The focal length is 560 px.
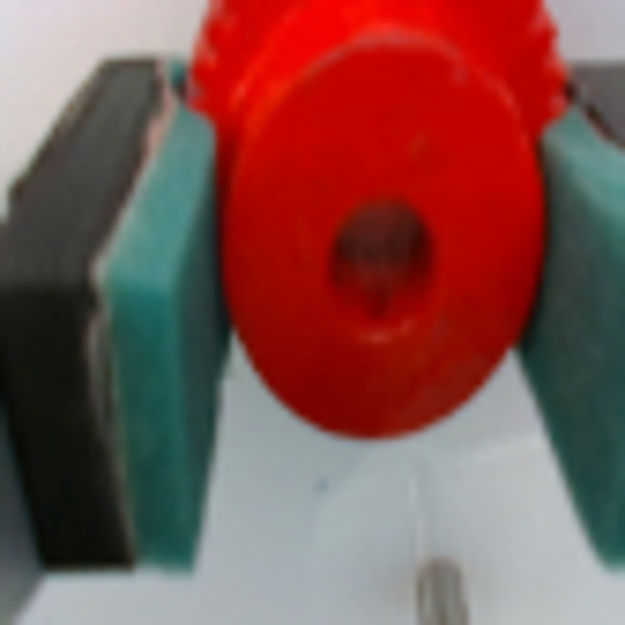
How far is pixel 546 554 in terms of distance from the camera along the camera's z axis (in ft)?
0.944

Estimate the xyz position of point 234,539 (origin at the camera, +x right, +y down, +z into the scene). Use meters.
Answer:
(-0.043, 0.119, 0.280)

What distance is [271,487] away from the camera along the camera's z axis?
0.267 meters

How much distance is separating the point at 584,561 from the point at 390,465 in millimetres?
146

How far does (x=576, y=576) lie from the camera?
0.296m

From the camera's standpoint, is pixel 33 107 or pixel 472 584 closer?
pixel 33 107

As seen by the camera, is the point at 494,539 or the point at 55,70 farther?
the point at 494,539

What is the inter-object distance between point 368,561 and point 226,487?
0.088m

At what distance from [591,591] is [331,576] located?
16.5 cm

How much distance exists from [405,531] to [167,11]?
0.880 ft

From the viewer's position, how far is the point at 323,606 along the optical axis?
11.59 inches

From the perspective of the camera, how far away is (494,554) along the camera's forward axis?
0.286m

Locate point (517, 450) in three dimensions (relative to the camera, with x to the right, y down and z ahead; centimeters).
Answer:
(10.1, 6.7, 26.3)

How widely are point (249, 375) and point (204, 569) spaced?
4.97 inches

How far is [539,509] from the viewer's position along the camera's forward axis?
0.906 feet

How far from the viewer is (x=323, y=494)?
0.880 feet

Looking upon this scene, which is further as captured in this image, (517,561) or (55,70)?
(517,561)

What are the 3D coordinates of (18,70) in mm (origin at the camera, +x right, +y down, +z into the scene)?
(-125, -103, 206)

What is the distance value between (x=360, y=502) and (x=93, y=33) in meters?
0.245

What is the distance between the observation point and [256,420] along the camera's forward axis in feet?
0.832

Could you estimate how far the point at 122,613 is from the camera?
11.91 inches
